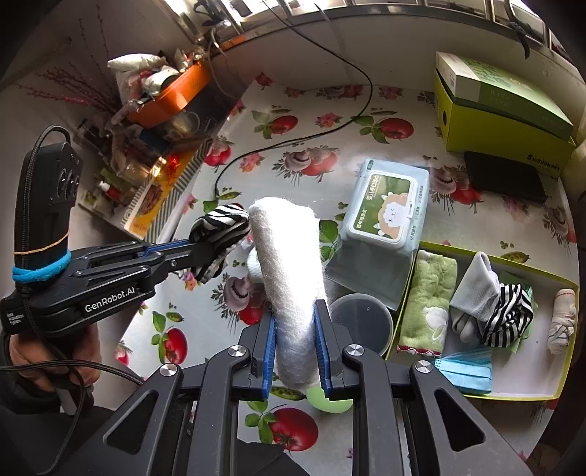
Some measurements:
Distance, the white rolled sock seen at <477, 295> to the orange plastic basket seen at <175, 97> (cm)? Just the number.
68.8
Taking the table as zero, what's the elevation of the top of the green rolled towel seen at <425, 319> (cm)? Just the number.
4.3
